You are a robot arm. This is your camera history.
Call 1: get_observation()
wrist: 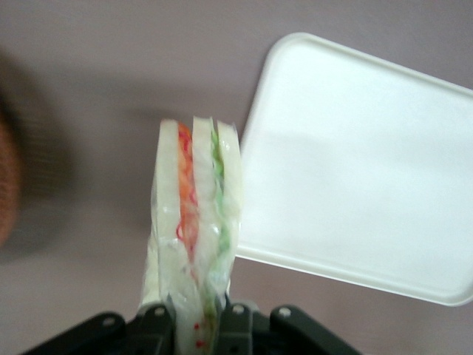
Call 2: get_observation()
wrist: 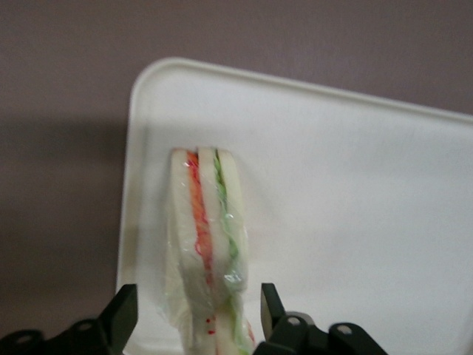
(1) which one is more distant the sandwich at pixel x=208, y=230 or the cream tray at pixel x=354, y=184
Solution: The cream tray, I'd say.
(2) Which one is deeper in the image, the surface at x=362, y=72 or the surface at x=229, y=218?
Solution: Looks like the surface at x=362, y=72.
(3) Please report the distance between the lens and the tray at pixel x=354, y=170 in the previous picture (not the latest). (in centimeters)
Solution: Close to 33.9cm.
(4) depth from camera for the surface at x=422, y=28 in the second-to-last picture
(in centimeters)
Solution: Its depth is about 28.8cm.
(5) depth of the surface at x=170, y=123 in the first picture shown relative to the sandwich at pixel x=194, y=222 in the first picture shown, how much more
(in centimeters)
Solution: The surface at x=170, y=123 in the first picture shown sits 4.1cm further back.
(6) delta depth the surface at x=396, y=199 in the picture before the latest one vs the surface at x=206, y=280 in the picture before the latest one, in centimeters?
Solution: Just about 22.2cm.
